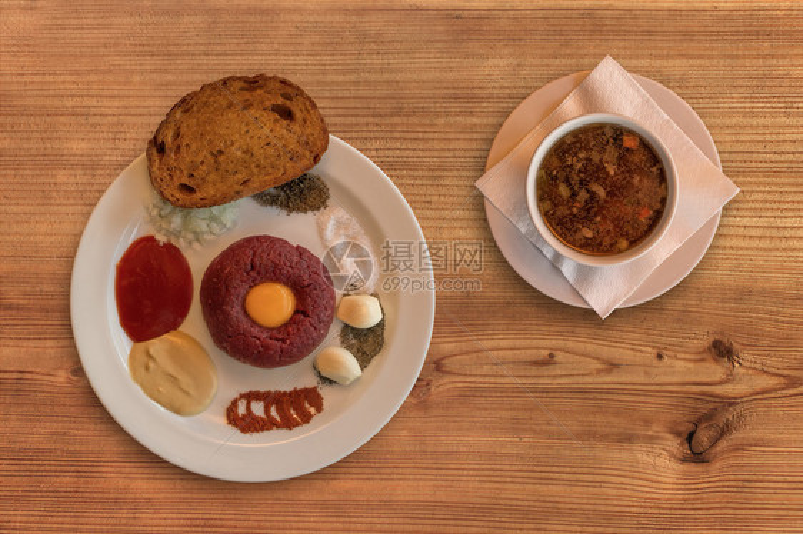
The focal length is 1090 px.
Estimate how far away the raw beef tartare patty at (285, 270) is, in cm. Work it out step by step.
Opposite edges: (199, 301), (335, 301)
Actual size ≈ 10.1 cm
Size in pixels = 335 - 199 = 136 px
Distance from the camera = focal length × actual size / size in pixels = 1090 × 10.1 / 136 = 80.9 cm
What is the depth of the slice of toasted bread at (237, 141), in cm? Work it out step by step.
Opposite edges: (147, 174), (322, 115)
Actual size ≈ 13.2 cm
Size in pixels = √((322 - 147)² + (174 - 115)²) = 185 px
Distance from the camera = focal length × actual size / size in pixels = 1090 × 13.2 / 185 = 77.8 cm
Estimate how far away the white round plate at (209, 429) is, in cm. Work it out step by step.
Opposite edges: (69, 308), (436, 308)
Actual size ≈ 27.4 cm
Size in pixels = 436 - 69 = 367 px
Distance from the camera = focal length × actual size / size in pixels = 1090 × 27.4 / 367 = 81.4 cm
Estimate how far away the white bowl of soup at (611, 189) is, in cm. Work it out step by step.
Opposite edges: (601, 113), (601, 266)
Actual size ≈ 10.9 cm
Size in pixels = 266 - 113 = 153 px
Distance from the camera = focal length × actual size / size in pixels = 1090 × 10.9 / 153 = 77.7 cm
